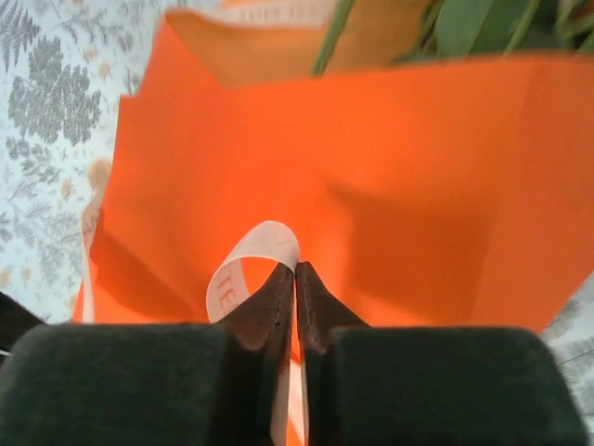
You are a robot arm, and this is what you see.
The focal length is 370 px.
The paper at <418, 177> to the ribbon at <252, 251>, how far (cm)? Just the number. 7.5
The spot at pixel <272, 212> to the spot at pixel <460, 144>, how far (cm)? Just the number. 9.7
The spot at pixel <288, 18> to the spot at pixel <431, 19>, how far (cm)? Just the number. 10.2
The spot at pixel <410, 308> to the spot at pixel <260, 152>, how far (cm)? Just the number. 10.9
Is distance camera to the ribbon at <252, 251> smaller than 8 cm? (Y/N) N
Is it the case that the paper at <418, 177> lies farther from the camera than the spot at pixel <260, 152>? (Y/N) N
